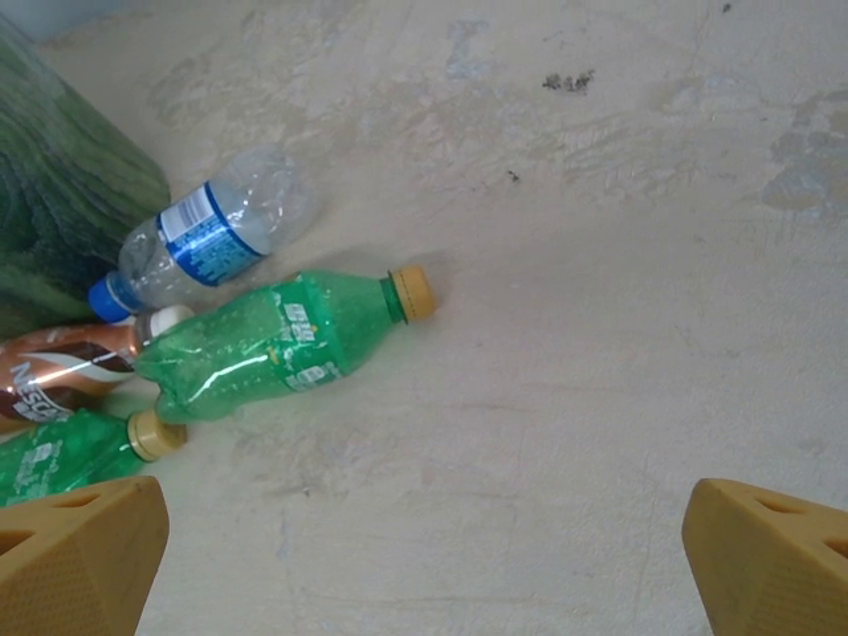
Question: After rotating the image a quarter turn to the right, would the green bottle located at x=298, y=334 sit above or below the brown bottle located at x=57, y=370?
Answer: Below

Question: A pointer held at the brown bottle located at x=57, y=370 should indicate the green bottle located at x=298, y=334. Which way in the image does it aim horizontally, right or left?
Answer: Right

